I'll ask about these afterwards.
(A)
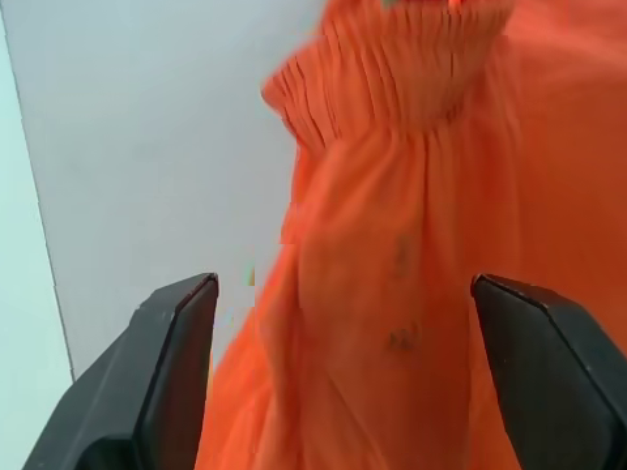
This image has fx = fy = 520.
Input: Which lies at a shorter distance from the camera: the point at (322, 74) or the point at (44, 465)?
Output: The point at (44, 465).
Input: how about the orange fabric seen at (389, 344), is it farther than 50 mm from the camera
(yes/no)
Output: Yes.
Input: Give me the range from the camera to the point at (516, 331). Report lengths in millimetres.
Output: 85 mm.
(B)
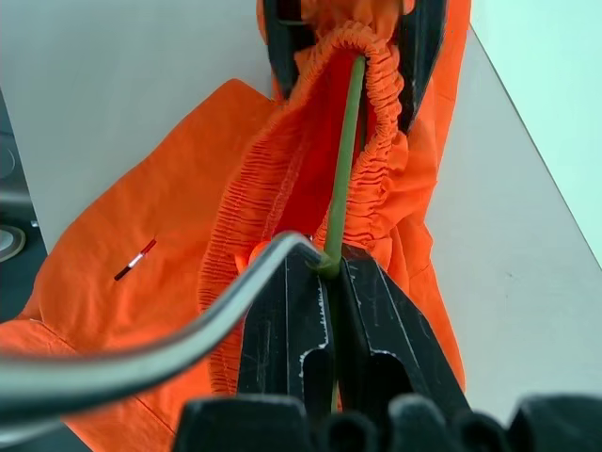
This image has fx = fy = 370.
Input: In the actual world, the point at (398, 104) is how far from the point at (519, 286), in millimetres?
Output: 195 mm.
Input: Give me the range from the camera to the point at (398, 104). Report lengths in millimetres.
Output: 119 mm.
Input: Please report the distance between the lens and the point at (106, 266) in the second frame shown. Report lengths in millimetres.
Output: 233 mm.
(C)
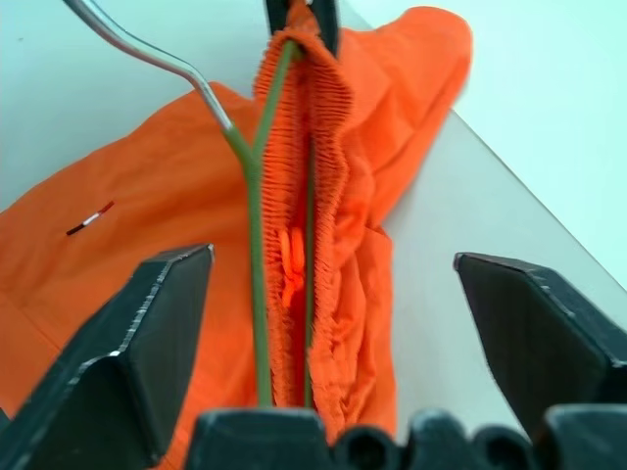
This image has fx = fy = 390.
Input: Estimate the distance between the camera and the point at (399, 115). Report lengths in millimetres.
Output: 266 mm.
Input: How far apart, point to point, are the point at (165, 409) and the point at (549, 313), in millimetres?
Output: 69 mm.
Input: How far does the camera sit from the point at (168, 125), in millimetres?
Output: 263 mm.
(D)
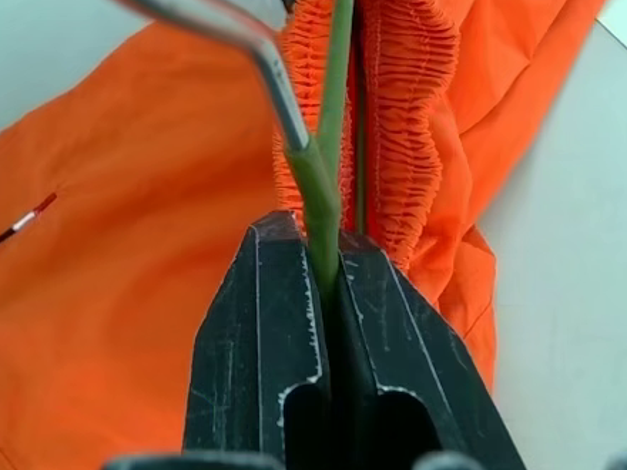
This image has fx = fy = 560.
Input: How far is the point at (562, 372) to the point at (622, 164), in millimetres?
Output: 106 mm.
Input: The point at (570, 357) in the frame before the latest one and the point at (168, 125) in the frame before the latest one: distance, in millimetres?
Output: 262 mm.
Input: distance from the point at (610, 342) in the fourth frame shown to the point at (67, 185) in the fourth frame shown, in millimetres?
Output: 249 mm.
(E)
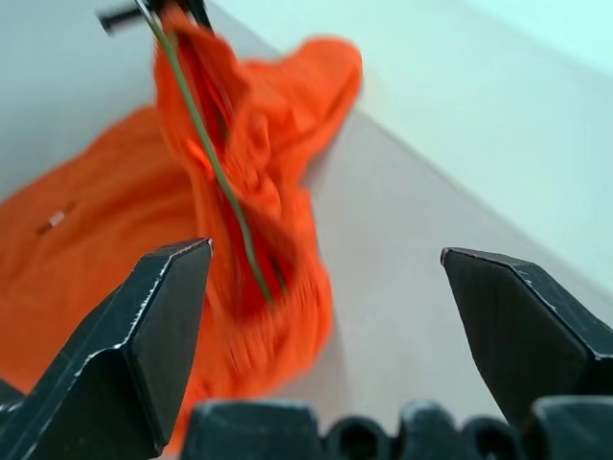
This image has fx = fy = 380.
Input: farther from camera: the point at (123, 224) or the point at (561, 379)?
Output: The point at (123, 224).
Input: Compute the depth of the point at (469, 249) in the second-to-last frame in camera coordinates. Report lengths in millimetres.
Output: 242 mm.
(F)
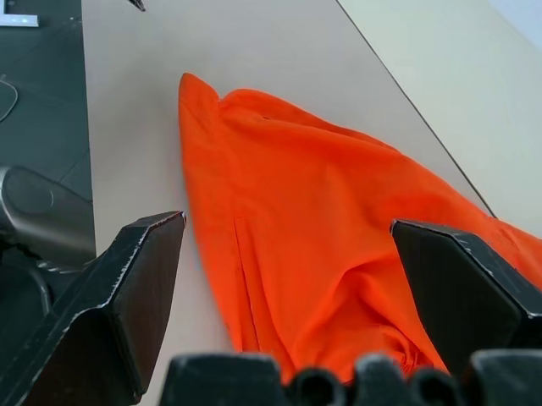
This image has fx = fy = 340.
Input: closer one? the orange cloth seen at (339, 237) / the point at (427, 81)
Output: The orange cloth seen at (339, 237).
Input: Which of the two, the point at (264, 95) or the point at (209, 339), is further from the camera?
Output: The point at (264, 95).
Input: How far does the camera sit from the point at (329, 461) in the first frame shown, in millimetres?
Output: 100 mm.
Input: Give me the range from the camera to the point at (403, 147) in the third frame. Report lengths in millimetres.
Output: 271 mm.
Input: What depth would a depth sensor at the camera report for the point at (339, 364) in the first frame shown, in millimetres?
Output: 96 mm.
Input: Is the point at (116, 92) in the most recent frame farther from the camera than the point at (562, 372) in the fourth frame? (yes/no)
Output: Yes.
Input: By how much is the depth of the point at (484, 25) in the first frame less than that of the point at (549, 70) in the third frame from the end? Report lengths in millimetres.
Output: 180 mm.
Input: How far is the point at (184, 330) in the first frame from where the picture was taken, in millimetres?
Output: 76 mm.
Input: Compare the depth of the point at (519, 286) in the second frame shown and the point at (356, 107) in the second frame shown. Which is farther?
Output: The point at (519, 286) in the second frame shown.
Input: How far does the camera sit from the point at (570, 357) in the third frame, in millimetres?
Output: 62 mm.
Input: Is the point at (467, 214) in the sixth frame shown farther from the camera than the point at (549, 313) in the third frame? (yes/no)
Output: Yes.
